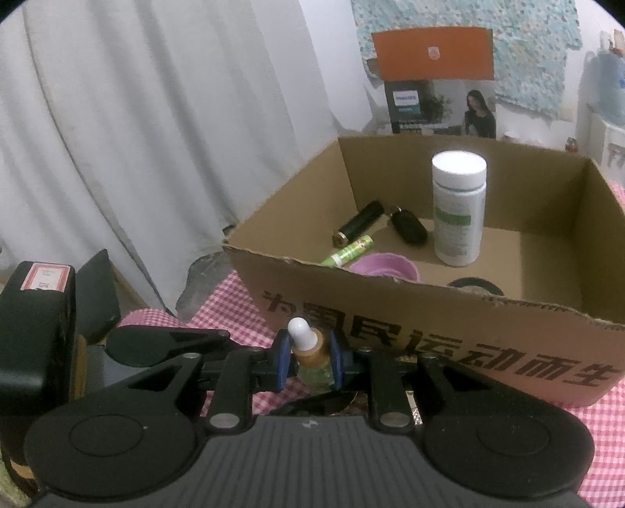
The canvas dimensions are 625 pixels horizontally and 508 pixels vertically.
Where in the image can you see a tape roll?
[474,287]

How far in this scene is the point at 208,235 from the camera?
1204mm

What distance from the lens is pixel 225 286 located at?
347 millimetres

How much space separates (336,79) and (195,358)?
4.892 feet

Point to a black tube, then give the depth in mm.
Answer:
(357,222), 341 mm

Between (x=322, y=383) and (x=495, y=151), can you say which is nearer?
(x=322, y=383)

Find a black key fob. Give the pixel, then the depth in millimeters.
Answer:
(408, 226), 320 millimeters

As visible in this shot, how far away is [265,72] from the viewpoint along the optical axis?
3.757 feet

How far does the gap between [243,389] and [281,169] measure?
4.553 ft

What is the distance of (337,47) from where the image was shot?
45.98 inches

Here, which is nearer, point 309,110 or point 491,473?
point 491,473

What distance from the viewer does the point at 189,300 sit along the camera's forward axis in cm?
103.9

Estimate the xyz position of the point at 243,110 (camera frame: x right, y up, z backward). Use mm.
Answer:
(-302, 686, -1124)

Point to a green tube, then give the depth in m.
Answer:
(347, 252), 0.313 m

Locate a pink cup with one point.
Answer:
(384, 267)

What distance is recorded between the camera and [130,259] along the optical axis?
896 mm

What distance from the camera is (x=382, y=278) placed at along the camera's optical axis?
145mm

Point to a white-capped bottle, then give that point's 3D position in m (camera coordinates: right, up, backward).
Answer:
(459, 211), at (0.130, 0.049, -0.231)

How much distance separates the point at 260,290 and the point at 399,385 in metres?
0.166

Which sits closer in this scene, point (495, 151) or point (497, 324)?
point (497, 324)

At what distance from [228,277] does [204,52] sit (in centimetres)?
108.6

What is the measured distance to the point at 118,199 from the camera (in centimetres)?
82.6

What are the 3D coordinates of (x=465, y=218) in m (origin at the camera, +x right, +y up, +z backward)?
(0.138, 0.044, -0.235)
